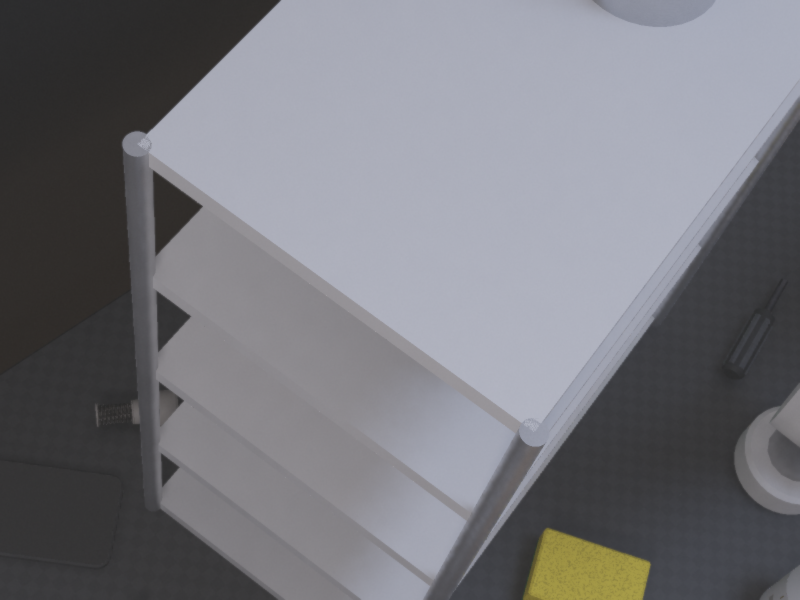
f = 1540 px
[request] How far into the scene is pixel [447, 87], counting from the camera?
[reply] Approximately 768 mm.
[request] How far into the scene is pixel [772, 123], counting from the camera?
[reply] Approximately 948 mm.
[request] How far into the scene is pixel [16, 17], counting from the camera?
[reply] Approximately 1073 mm.
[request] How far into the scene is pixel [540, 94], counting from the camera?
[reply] Approximately 773 mm.
